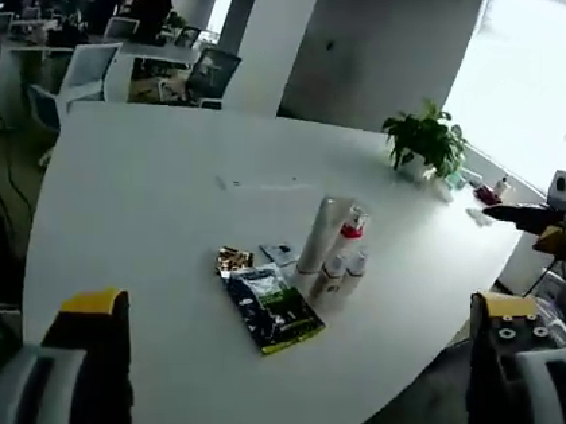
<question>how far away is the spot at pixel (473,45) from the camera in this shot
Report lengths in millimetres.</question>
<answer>1882 mm.</answer>
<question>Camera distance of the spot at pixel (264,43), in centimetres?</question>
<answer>262.8 cm.</answer>
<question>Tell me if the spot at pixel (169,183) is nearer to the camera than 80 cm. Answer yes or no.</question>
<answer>Yes.</answer>
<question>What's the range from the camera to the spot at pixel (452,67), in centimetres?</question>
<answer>208.3 cm.</answer>
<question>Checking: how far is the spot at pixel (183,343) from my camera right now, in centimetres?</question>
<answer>34.3 cm.</answer>
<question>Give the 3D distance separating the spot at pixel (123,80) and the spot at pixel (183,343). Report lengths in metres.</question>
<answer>2.305 m.</answer>
